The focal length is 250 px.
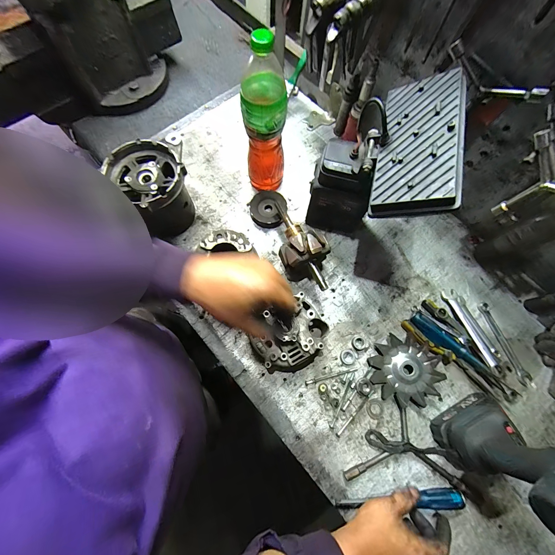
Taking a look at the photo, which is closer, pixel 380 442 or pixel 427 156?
pixel 427 156

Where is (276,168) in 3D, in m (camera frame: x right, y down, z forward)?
(-0.003, -0.228, 0.533)

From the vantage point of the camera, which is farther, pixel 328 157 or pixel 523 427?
pixel 523 427

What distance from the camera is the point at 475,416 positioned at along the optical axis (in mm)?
404

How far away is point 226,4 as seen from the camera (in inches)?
30.92

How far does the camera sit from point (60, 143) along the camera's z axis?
168.1cm

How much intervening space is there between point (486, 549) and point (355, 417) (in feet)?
0.868

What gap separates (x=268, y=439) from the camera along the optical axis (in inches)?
46.40

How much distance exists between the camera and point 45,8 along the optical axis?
0.479 m

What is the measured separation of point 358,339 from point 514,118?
0.421 metres

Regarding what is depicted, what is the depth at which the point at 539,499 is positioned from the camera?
0.253 meters

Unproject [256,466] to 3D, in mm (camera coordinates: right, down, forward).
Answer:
(-96, 832, 1122)

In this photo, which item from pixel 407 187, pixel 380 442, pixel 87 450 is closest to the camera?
pixel 87 450

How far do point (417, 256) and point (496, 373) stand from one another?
24.5 cm

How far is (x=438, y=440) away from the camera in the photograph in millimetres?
433

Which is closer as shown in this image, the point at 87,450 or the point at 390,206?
the point at 87,450

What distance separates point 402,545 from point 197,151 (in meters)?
0.794

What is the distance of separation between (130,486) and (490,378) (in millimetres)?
551

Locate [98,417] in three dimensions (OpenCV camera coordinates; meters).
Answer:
(-0.158, 0.123, 0.221)

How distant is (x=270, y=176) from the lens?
544 mm

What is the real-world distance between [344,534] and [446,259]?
51.1 centimetres

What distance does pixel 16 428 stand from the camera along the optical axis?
6.93 inches

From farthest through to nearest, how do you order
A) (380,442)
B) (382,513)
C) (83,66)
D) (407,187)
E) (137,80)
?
(137,80) > (83,66) > (380,442) > (382,513) > (407,187)
